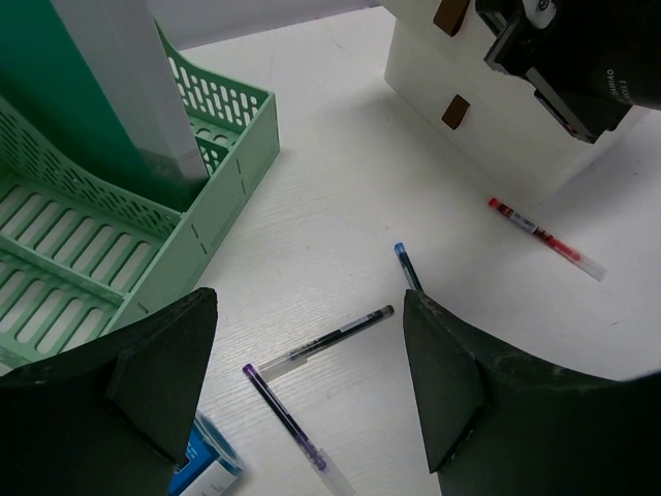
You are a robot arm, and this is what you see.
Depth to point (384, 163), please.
In this image, the depth of point (384, 163) is roughly 0.49 metres.

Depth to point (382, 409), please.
In this image, the depth of point (382, 409) is roughly 0.37 metres.

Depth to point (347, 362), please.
In this image, the depth of point (347, 362) is roughly 0.38 metres.

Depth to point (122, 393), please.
In this image, the depth of point (122, 393) is roughly 0.08 metres.

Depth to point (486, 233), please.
In this image, the depth of point (486, 233) is roughly 0.45 metres.

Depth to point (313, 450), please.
In this image, the depth of point (313, 450) is roughly 0.35 metres.

